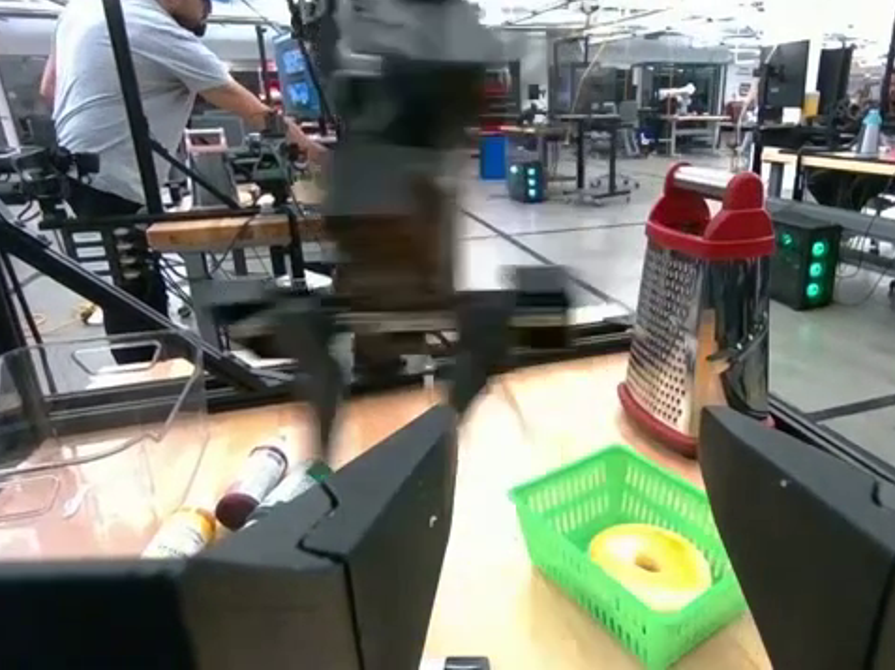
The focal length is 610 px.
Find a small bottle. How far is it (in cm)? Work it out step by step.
Pixel: (265, 464)
Edges: (219, 521), (279, 449)
Span in pixels = √((279 − 219)² + (521 − 449)²) = 94 px
Real span ≈ 7.8 cm
Depth = focal length × real span ÷ span in pixels = 610 × 7.8 ÷ 94 = 50.6 cm
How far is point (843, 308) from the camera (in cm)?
345.4
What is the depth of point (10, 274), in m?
0.580
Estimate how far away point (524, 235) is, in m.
5.002
